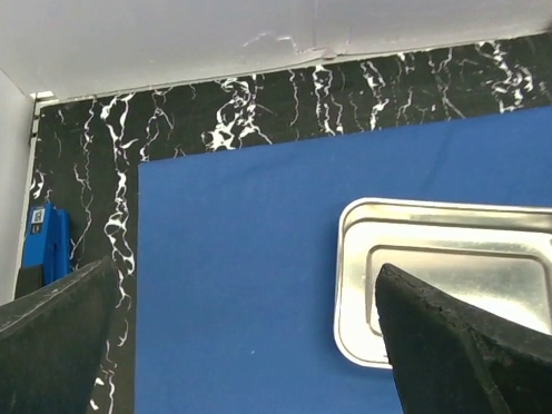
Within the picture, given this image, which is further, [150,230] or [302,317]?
[150,230]

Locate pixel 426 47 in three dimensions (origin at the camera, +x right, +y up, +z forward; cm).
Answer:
(19.2, 20.4, 57.2)

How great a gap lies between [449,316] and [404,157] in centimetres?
42.1

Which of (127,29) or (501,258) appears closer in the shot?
(501,258)

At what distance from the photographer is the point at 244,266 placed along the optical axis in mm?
454

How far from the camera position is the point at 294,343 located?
0.418 metres

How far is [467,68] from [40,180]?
0.546m

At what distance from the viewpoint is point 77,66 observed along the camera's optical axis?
0.545 meters

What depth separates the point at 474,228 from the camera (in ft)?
1.500

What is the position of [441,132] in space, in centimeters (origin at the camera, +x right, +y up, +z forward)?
(18.7, 8.4, 50.8)

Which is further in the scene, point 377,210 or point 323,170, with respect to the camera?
point 323,170

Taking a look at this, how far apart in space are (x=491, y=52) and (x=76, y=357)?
59.6 centimetres

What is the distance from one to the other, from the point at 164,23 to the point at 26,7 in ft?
0.491

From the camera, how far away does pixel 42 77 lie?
1.816ft

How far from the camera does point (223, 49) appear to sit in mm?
550

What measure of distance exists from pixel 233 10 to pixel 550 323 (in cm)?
46.0

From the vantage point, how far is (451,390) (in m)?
0.094

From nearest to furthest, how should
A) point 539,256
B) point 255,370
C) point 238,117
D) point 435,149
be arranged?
point 255,370, point 539,256, point 435,149, point 238,117

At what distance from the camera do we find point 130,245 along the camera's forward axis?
0.475 m

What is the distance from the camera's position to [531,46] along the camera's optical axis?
0.558 m

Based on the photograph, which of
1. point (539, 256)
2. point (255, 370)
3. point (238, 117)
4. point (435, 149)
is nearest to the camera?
point (255, 370)

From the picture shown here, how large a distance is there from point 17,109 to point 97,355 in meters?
0.544

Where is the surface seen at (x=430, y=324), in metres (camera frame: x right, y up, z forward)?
(0.037, -0.028, 0.106)
